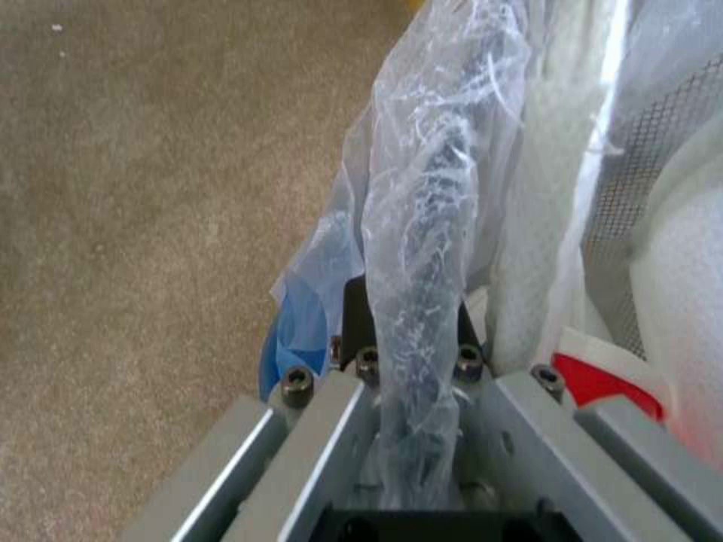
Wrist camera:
the surface at (155, 341) z-depth (cm): 38
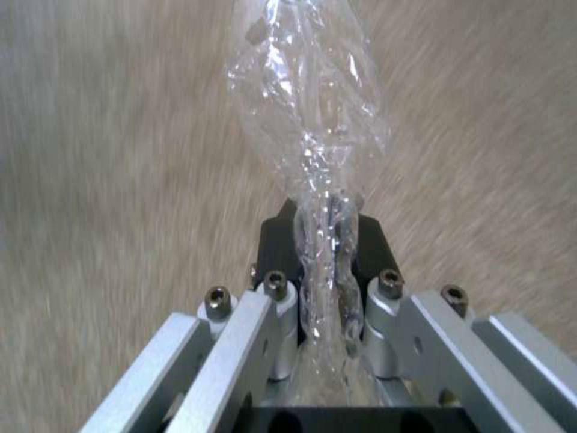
the surface at (162, 183) z-depth (cm): 20
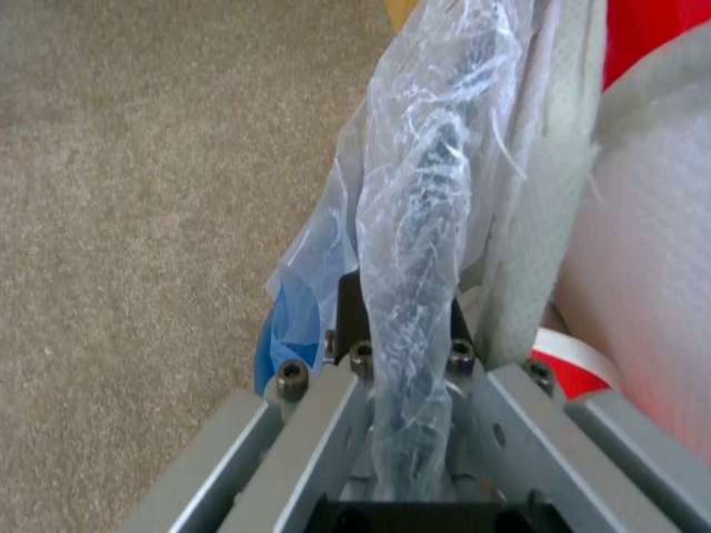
the surface at (135, 400) z-depth (cm): 33
